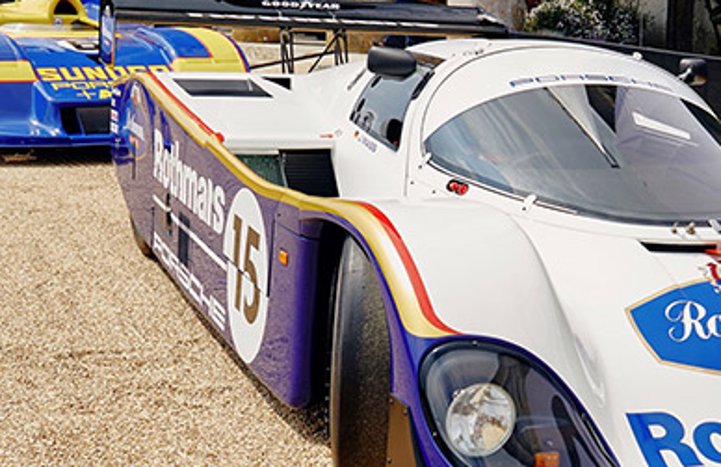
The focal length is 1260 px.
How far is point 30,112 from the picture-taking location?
27.1 ft

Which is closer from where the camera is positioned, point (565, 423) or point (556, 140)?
point (565, 423)

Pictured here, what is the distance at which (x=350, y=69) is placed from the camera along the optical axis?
4.90 m

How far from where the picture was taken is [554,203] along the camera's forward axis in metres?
3.34

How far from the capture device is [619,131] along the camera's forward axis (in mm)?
3574

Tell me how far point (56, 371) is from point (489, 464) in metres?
2.02

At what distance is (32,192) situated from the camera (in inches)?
287

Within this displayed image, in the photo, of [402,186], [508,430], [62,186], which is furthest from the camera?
[62,186]

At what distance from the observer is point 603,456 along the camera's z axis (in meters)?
2.59

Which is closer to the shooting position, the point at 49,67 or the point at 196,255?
the point at 196,255

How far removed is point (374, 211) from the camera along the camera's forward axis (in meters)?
3.15

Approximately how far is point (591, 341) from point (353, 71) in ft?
7.20

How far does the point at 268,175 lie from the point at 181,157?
464 mm

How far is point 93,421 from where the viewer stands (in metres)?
3.69

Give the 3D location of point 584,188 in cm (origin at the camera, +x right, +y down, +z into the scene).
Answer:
(61, -12, 338)

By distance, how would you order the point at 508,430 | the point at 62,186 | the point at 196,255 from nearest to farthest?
the point at 508,430 < the point at 196,255 < the point at 62,186

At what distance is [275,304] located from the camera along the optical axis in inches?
139

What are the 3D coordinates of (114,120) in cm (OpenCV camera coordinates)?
(-120, -56, 624)

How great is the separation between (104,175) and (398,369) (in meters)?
5.46

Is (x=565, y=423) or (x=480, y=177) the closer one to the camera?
(x=565, y=423)

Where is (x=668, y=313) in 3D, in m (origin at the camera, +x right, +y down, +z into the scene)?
(0.73, 0.19, 2.94)

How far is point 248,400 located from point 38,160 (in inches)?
197

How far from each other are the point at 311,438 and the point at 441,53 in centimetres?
136
